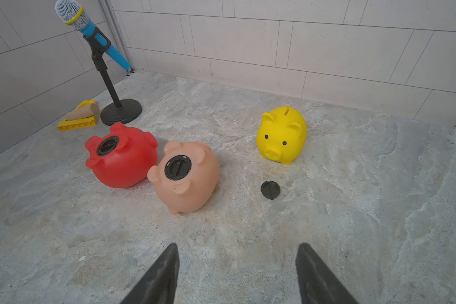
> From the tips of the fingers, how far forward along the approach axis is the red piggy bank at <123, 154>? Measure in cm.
23.2 centimeters
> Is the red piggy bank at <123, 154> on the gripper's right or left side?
left
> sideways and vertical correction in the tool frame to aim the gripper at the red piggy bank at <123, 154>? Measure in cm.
left by 20.2 centimeters, down by 8.6 centimeters
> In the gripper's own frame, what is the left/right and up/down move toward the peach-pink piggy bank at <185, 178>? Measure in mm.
left by 81 millimeters, down by 93 millimeters
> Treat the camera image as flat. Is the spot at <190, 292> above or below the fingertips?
below
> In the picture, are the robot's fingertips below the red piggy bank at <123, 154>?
yes
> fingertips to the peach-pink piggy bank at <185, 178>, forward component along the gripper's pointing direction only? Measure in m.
0.178 meters
